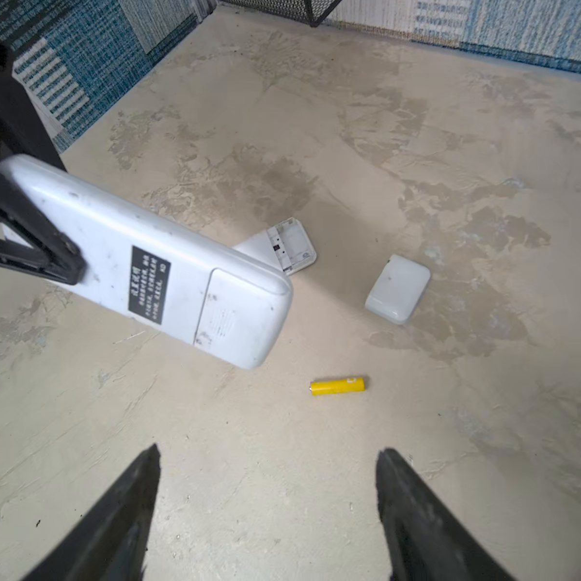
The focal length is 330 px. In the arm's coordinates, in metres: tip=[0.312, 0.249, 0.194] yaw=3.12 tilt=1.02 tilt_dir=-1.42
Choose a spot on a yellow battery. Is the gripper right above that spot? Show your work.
Yellow battery: pixel (320, 388)
Spot straight below the gripper: (329, 483)
Error right in the image ~ 0.000 m
Error up in the image ~ 0.063 m
Image right, in the arm's axes = (cos(yaw), sin(yaw)) = (cos(3.12), sin(3.12)) = (-1.000, 0.022)
Image up, in the arm's axes = (-sin(yaw), cos(yaw)) = (-0.022, -1.000)
Move = error right * image right + error up * image up = 0.000 * (-1.000, 0.022) + 0.063 * (-0.022, -1.000) = (-0.001, -0.063) m
Goal = tip + move = (0.312, 0.249) + (-0.001, -0.063) = (0.311, 0.186) m
Length of the move = sqrt((-0.001)**2 + (-0.063)**2) = 0.063 m
Lined up (within 0.02 m)? 0.063 >= 0.02, so no
